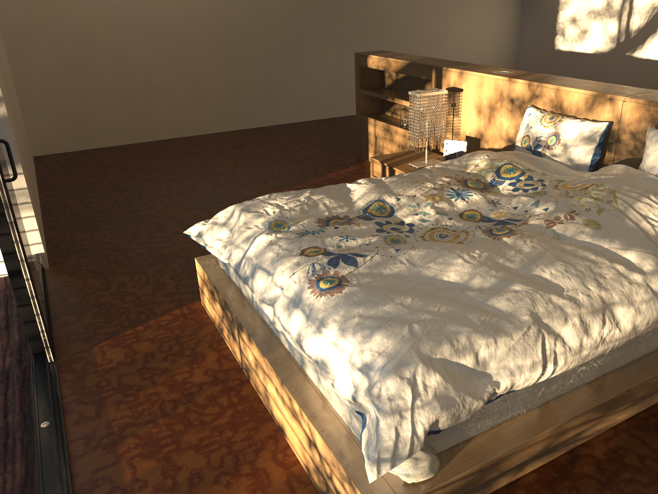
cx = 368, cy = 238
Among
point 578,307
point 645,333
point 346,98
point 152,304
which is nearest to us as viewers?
point 578,307

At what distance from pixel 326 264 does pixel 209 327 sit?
3.35ft

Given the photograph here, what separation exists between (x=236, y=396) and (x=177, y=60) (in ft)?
16.0

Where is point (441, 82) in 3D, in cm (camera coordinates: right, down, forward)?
(54, -116, 422)

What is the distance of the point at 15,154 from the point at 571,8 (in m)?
6.91

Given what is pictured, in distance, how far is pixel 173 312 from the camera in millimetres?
2909

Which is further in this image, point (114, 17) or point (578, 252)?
point (114, 17)

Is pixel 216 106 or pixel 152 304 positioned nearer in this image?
pixel 152 304

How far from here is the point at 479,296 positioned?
6.01 ft

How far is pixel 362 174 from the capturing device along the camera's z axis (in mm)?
5030

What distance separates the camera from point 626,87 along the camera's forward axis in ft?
10.5

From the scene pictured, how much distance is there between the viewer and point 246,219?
247 cm

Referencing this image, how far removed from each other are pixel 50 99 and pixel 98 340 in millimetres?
4004

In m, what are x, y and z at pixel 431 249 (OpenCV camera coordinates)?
(0.23, 0.04, 2.12)

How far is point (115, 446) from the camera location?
80.8 inches

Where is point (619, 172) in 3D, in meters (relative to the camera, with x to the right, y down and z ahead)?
(1.20, -0.31, 2.71)

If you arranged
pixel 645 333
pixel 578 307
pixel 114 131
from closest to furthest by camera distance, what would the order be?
pixel 578 307
pixel 645 333
pixel 114 131

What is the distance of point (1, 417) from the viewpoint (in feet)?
7.19

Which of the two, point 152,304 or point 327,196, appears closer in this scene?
point 327,196

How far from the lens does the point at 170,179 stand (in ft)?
16.4

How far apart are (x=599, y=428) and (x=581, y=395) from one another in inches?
10.9

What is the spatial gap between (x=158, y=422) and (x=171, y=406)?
0.10 meters

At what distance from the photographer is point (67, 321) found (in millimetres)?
2839
